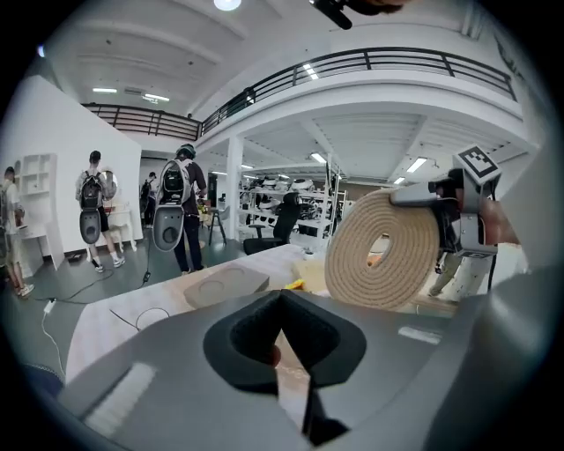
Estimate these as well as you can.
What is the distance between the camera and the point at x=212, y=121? About 3.25 m
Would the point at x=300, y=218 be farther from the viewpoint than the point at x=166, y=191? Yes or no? Yes
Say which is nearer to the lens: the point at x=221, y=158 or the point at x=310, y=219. The point at x=310, y=219
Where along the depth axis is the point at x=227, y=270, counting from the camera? About 0.48 m
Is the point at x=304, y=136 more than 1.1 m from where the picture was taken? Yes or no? Yes
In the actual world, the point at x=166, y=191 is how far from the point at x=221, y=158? About 4.50 m
